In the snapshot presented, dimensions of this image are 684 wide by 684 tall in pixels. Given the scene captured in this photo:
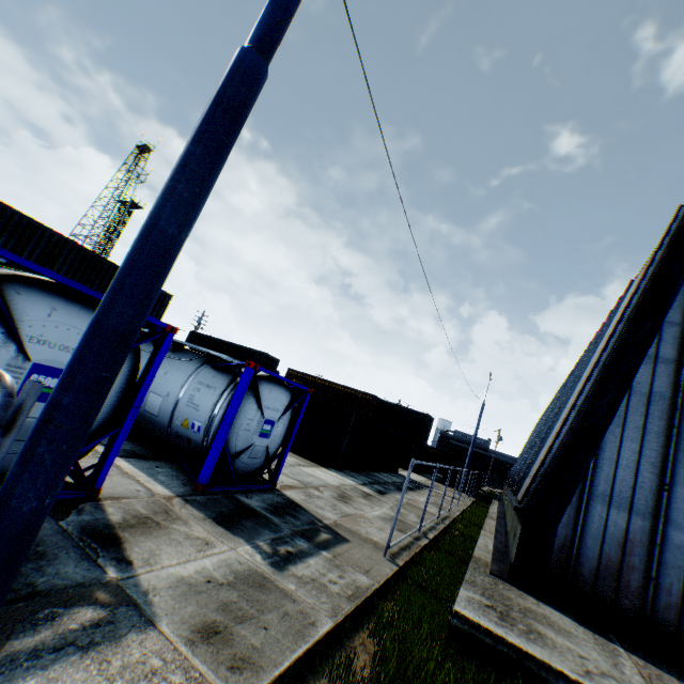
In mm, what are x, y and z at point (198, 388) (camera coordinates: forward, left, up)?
(8602, 3615, -1169)

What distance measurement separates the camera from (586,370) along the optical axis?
12.4m

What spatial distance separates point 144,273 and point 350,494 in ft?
40.0

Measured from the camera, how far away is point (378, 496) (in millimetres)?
14477

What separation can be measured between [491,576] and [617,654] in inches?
84.9

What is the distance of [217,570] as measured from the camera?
476 cm

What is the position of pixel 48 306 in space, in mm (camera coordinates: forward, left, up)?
(4621, 3964, 484)

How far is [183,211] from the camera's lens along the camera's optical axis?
8.40 feet

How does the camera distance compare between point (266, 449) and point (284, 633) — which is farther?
point (266, 449)

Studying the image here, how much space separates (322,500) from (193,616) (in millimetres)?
7038

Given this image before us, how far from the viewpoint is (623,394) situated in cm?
783

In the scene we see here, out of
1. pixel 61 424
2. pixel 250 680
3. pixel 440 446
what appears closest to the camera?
pixel 61 424

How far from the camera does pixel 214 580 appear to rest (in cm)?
449

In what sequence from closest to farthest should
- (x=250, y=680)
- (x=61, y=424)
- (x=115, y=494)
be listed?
1. (x=61, y=424)
2. (x=250, y=680)
3. (x=115, y=494)

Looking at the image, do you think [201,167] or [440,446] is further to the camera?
[440,446]

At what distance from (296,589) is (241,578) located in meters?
0.85

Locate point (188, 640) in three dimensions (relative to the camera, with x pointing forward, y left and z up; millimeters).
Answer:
(3379, 1515, -2951)

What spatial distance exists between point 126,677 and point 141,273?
10.7 feet

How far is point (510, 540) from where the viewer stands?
985 cm

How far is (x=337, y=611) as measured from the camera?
15.8 ft

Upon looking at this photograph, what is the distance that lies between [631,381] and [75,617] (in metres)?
10.4

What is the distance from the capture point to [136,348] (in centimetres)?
584

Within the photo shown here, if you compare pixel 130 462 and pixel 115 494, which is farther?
pixel 130 462
